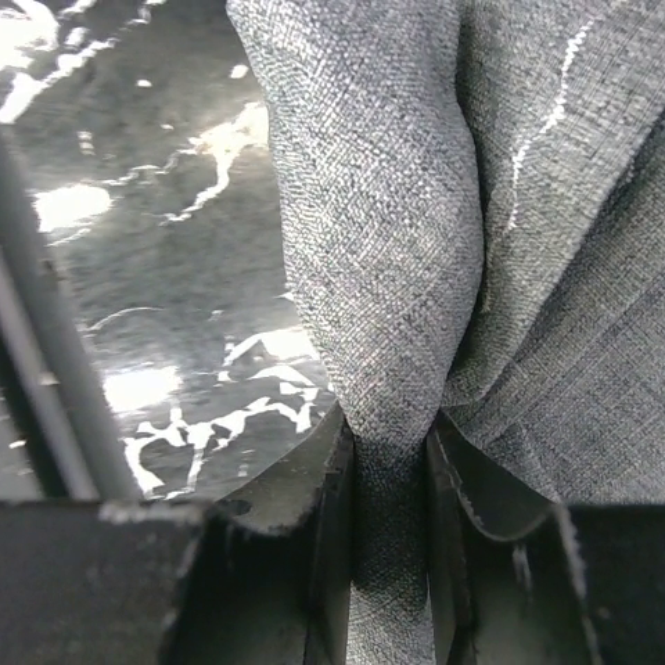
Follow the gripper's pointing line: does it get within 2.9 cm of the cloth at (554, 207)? No
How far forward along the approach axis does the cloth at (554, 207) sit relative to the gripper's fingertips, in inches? 0.4 in
